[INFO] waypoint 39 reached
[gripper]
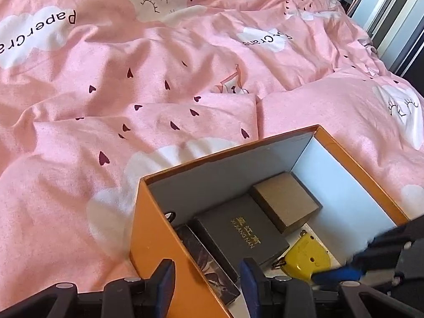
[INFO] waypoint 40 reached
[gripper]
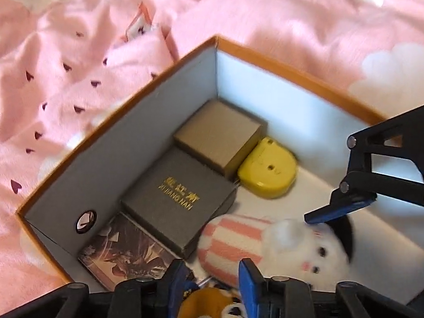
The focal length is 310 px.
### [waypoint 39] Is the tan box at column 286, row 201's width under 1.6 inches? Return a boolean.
False

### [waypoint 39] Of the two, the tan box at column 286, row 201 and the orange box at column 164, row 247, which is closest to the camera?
The orange box

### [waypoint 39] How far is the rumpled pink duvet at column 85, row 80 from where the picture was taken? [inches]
14.7 inches

